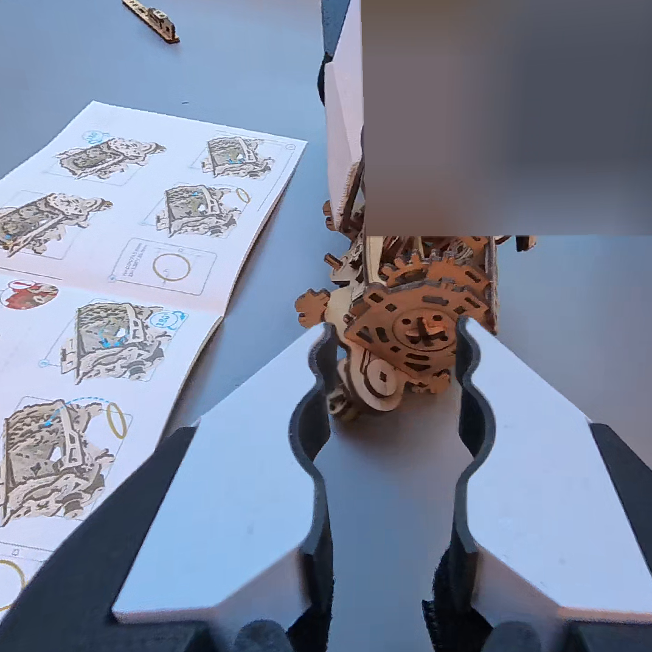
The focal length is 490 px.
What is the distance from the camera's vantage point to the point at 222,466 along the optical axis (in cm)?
8.7

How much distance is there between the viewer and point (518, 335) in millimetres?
234

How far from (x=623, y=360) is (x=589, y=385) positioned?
2.6 cm

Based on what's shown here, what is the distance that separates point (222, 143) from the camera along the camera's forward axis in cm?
33.6

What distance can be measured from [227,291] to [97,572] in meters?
0.19

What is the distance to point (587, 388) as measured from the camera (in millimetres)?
213

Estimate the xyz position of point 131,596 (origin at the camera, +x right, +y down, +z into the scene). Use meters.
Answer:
(-0.025, 0.036, 0.066)

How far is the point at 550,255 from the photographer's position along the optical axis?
27.0 centimetres

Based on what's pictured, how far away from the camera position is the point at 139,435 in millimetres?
202

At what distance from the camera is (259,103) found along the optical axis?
367 millimetres

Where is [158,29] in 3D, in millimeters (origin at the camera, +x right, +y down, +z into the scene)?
(-122, -222, 423)

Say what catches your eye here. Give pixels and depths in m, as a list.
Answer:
- loose wooden strip (151, 20): 0.430 m
- instruction booklet (69, 322): 0.237 m

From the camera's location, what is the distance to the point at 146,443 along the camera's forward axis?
20.0 centimetres
